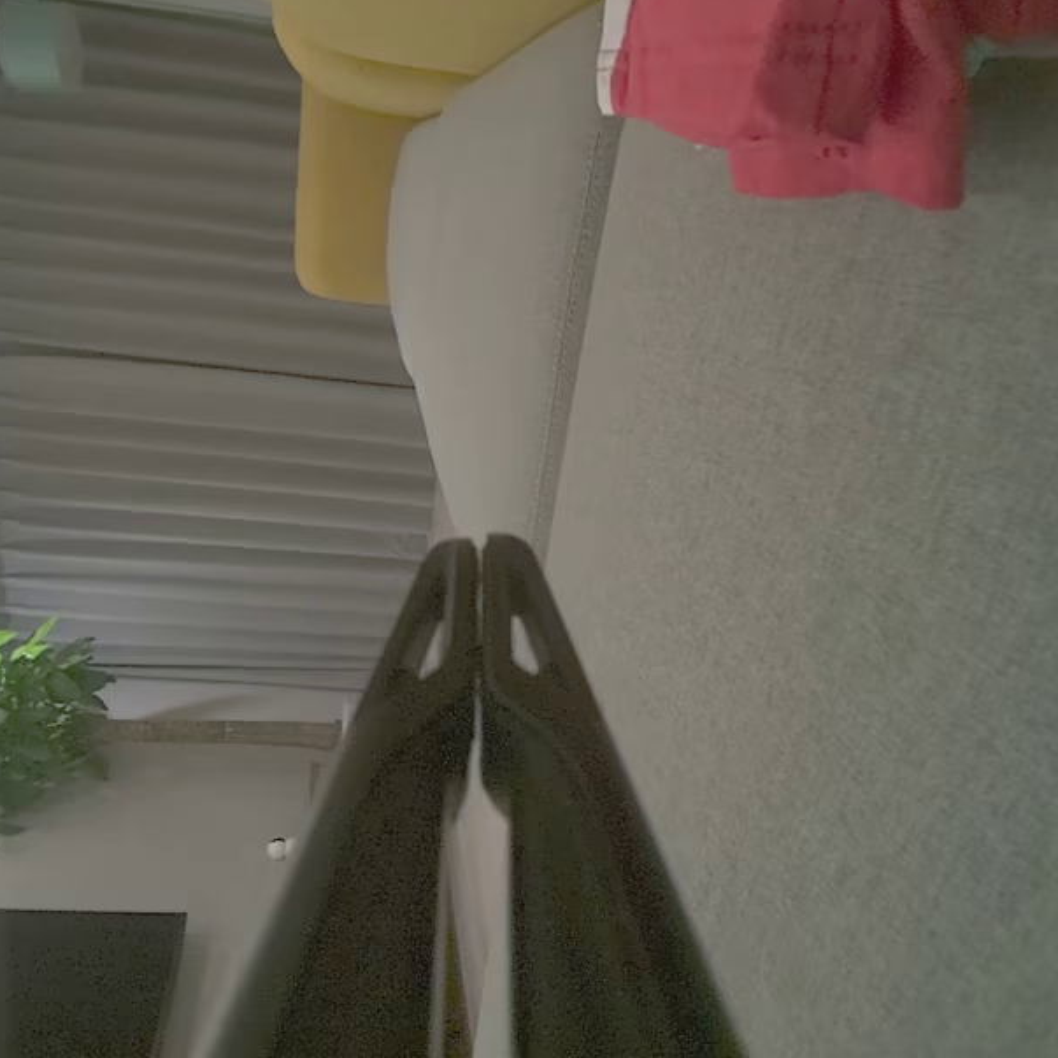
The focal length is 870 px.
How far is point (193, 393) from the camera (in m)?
3.913
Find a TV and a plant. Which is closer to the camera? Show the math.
TV: pixel (51, 985), depth ~ 271.4 cm
Plant: pixel (20, 709), depth ~ 351.5 cm
Compare the depths: 271.4 < 351.5
Closer to the camera: TV
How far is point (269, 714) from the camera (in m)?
4.132
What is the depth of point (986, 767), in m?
0.154
